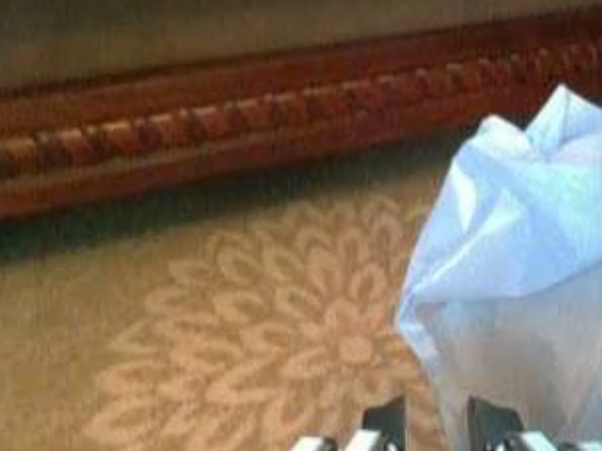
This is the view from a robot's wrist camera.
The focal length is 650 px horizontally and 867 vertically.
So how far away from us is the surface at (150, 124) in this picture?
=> 62.6 centimetres.
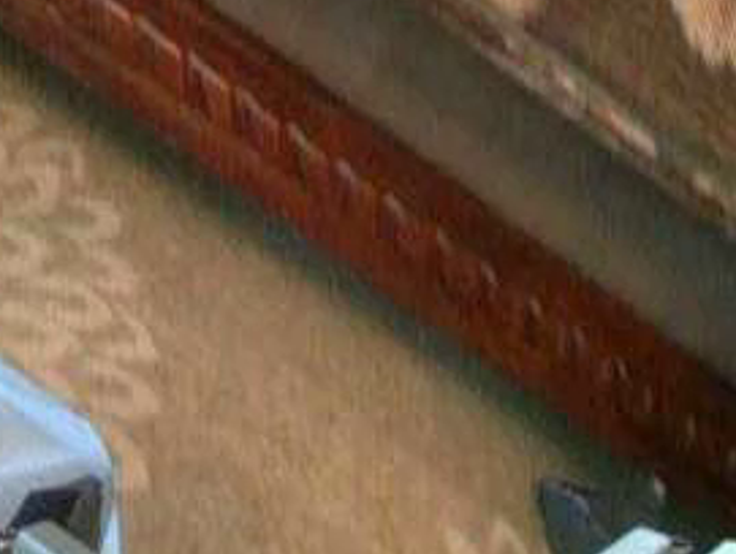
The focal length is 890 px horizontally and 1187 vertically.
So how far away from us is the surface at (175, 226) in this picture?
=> 69.1 centimetres.
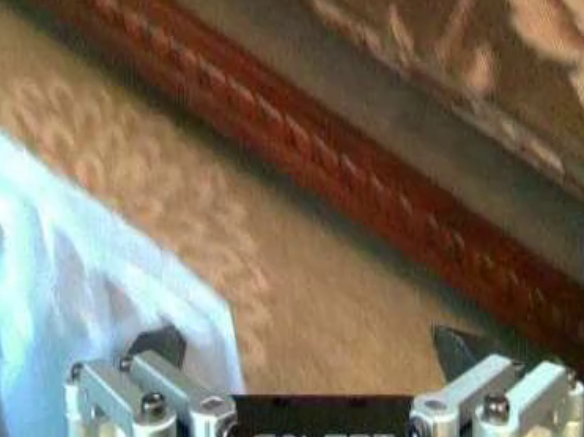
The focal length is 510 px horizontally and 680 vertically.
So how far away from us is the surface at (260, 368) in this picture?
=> 57.2 centimetres.
